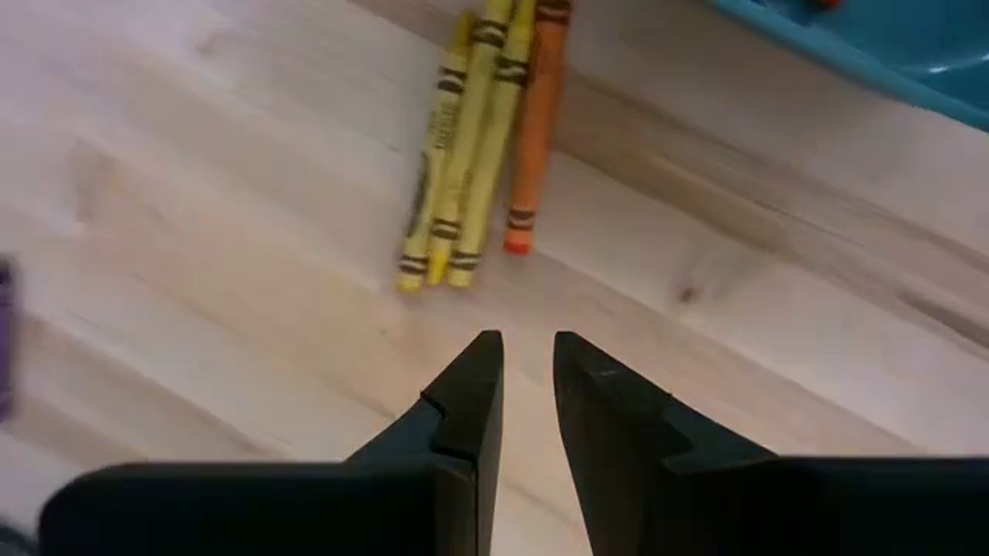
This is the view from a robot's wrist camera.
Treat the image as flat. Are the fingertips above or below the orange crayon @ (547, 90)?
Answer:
below
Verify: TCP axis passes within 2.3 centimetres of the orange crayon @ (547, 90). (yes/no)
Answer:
no
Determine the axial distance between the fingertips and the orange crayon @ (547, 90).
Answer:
0.065 metres
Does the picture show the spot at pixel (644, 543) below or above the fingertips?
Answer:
below
